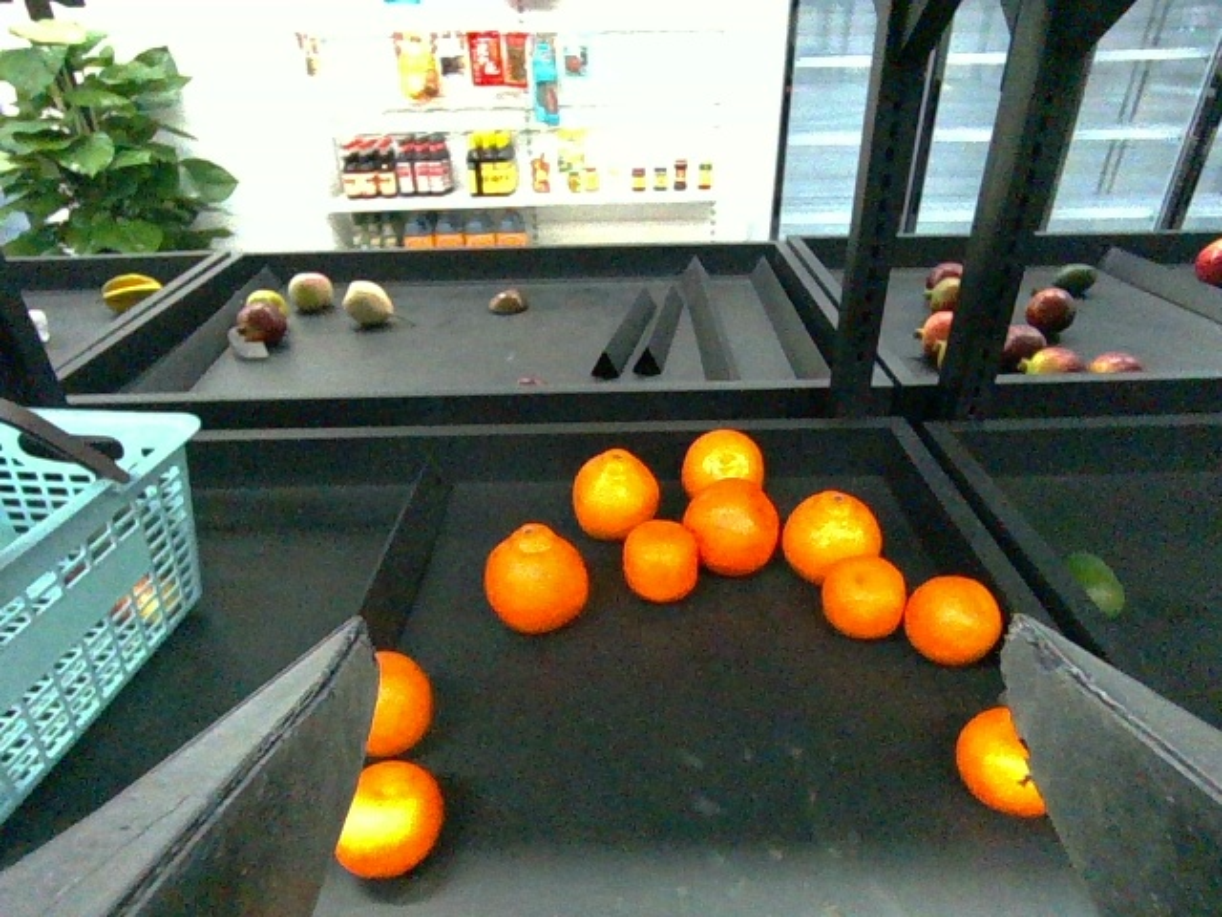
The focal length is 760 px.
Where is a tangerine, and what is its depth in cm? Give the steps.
Pixel: (659, 547)
Opposite edges: (661, 520), (661, 602)
Span in the image = 602 - 520 = 82 px
Real span ≈ 7.9 cm
Depth = focal length * real span / span in the image = 760 * 7.9 / 82 = 73.2 cm
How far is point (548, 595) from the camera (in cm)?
68.0
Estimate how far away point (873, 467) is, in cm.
93.1
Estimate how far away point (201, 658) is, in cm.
67.7
